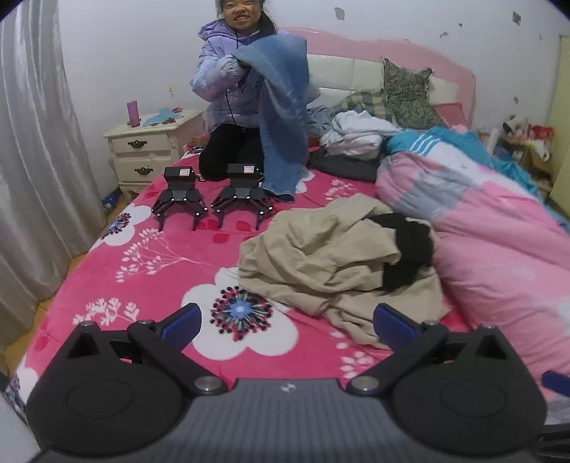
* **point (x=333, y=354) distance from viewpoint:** 46.0 cm
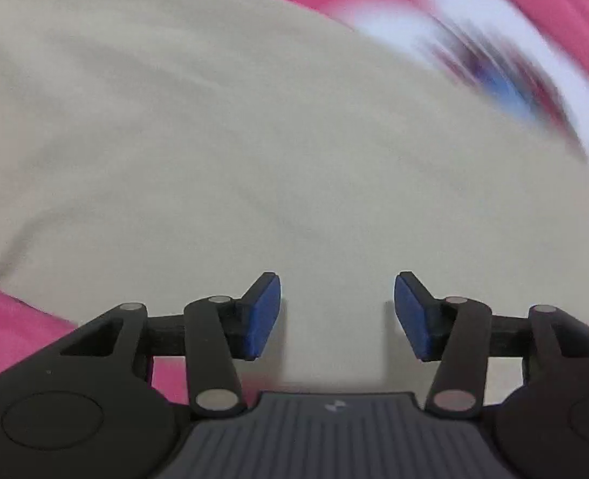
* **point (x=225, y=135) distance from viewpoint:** 20.3 cm
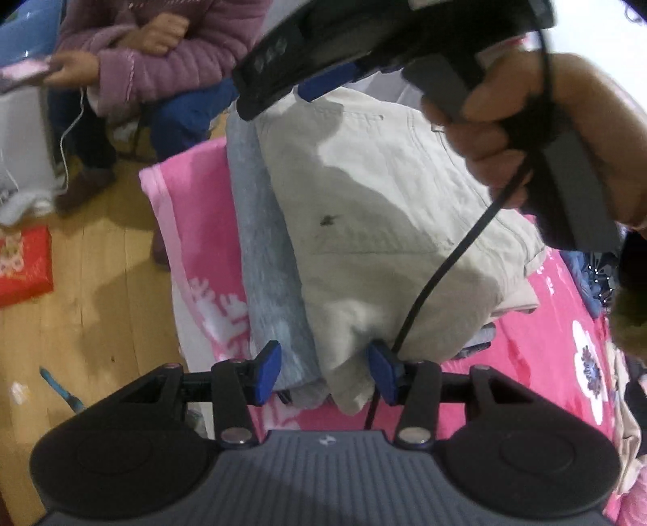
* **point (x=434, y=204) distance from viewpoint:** 22.3 cm
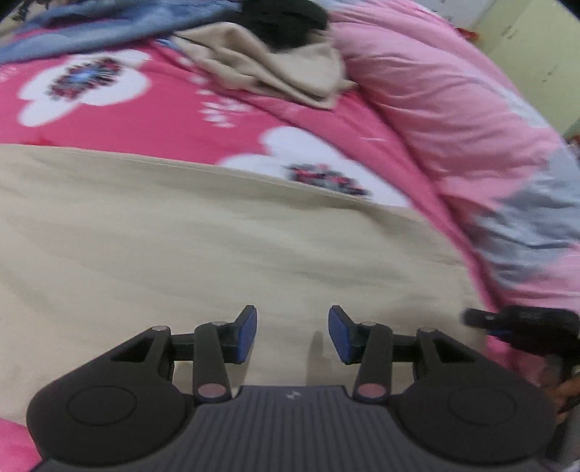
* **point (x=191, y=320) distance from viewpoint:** 16.7 cm
